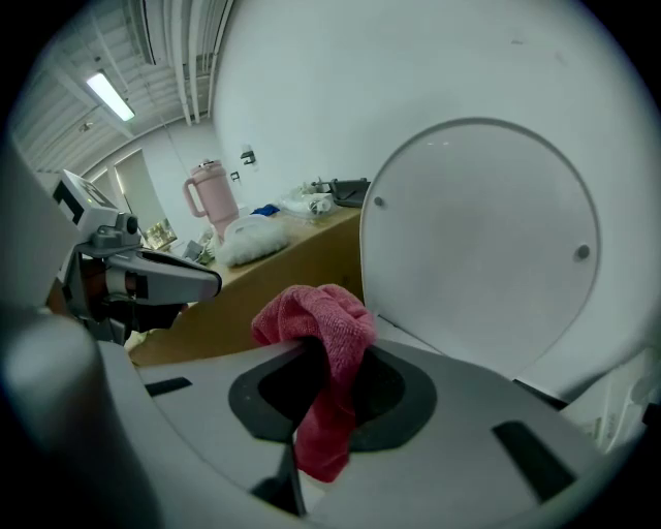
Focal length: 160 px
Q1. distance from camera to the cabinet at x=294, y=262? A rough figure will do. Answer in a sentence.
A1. Looking through the camera, the cabinet at x=294, y=262 is about 35 cm away.

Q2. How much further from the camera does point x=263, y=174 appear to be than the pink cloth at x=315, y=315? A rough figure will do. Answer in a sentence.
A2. Seen from the camera, point x=263, y=174 lies further off than the pink cloth at x=315, y=315 by about 112 cm.

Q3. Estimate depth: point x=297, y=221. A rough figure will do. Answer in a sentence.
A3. The z-distance from the camera to point x=297, y=221 is 50 cm.

